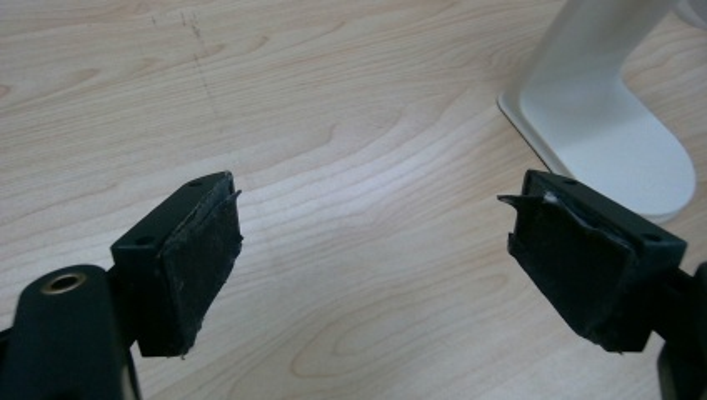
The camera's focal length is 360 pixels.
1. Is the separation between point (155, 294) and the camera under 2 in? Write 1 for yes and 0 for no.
0
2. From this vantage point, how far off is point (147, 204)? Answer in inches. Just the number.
7.9
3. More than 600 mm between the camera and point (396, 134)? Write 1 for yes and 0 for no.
0
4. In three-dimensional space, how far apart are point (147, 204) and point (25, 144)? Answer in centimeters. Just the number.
8.4
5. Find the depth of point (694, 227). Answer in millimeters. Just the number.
237
